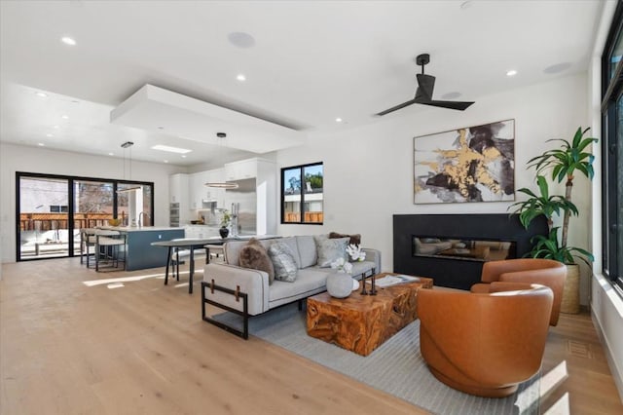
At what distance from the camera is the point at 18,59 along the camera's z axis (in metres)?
3.31

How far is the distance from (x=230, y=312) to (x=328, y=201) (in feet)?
12.2

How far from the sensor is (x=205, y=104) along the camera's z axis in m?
4.36

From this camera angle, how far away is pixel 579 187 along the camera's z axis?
3762 mm

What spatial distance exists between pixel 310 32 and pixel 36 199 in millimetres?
9127

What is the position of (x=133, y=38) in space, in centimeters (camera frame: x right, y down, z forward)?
(-177, -168, 292)

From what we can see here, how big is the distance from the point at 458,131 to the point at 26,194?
1043 centimetres

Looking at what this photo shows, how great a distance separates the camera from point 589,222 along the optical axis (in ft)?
11.9

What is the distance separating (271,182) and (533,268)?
5741mm

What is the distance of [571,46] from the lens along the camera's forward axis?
3139 mm

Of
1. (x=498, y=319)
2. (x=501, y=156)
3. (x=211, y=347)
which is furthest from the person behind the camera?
(x=501, y=156)

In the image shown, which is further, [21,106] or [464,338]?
[21,106]

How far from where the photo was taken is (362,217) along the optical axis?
5949 millimetres

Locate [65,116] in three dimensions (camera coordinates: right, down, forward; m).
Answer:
(-4.52, -1.67, 5.40)

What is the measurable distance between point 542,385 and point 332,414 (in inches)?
62.4

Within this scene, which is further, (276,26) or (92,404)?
(276,26)

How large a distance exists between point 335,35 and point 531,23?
1835mm

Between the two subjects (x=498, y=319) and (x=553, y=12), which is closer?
(x=498, y=319)

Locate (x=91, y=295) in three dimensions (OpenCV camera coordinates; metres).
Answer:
(-3.32, 1.33, 4.44)

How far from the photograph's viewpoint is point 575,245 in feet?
12.4

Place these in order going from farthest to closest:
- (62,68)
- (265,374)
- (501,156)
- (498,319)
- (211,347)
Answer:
(501,156), (62,68), (211,347), (265,374), (498,319)

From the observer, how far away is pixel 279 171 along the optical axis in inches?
301

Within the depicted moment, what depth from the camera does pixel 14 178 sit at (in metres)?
7.55
